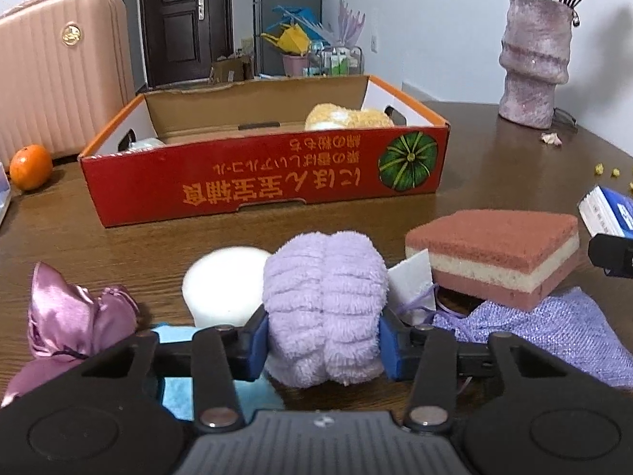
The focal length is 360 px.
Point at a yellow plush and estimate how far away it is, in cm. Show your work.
Position in the image: (347, 117)
Endpoints: (306, 117), (386, 114)
Apparent size = √((386 - 306)² + (117 - 114)²) = 80 px
Actual size ≈ 8.7 cm
Depth = focal length · actual size / apparent size = 360 · 8.7 / 80 = 39.1 cm
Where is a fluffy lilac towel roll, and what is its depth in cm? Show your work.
Position in the image: (325, 282)
Endpoints: (267, 312), (384, 307)
Apparent size = √((384 - 267)² + (312 - 307)²) = 117 px
Actual size ≈ 4.5 cm
Depth = focal length · actual size / apparent size = 360 · 4.5 / 117 = 13.8 cm
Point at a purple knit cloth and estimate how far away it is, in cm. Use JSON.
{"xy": [563, 340], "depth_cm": 14.1}
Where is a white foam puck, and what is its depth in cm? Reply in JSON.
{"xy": [222, 287], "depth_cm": 18.6}
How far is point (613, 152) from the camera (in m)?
0.504
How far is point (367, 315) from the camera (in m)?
0.131
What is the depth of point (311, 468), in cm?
4.6
